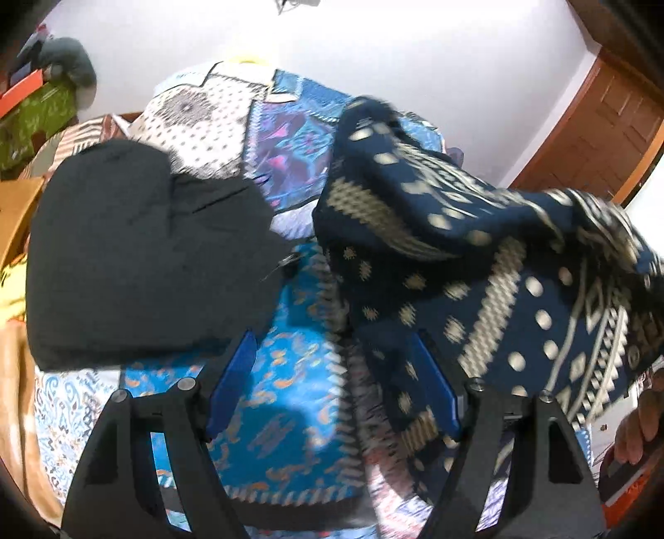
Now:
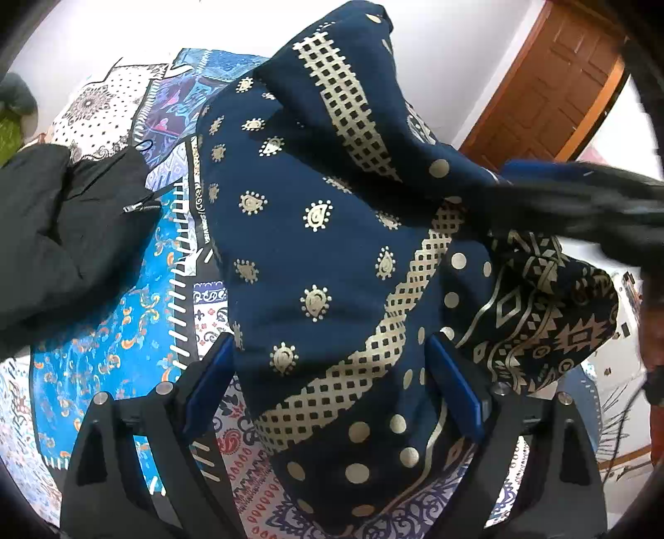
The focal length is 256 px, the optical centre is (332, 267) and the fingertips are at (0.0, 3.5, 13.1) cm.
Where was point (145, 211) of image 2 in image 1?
[290, 264]
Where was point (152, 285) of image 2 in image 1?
[306, 334]
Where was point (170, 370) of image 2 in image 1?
[329, 408]
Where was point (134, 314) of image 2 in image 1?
[289, 358]
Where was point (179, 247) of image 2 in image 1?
[321, 301]
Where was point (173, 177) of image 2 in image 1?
[310, 232]
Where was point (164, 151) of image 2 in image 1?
[289, 196]
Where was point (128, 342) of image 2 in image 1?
[284, 382]
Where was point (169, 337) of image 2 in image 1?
[328, 382]
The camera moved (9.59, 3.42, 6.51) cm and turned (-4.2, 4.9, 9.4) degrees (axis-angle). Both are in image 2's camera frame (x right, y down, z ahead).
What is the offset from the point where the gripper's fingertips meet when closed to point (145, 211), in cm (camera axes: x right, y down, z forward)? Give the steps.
In image 1: (290, 264)
Lens distortion: too large to triangulate
Depth ≈ 16.4 cm
Right of the camera ≈ -15.4 cm
Down from the camera ≈ -4.6 cm
From the fingertips = (right, down, depth) − fingertips = (-15.4, -4.6, 16.4) − (0.0, 3.5, 13.1) = (-15.4, -8.1, 3.3) cm
Between the fingers? no
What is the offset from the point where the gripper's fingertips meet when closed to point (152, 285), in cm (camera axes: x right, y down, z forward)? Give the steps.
In image 1: (306, 334)
Lens distortion: too large to triangulate
Depth ≈ 15.2 cm
Right of the camera ≈ -13.1 cm
Down from the camera ≈ 1.3 cm
From the fingertips = (right, down, depth) − fingertips = (-13.1, 1.3, 15.2) − (0.0, 3.5, 13.1) = (-13.1, -2.2, 2.1) cm
Between the fingers? no
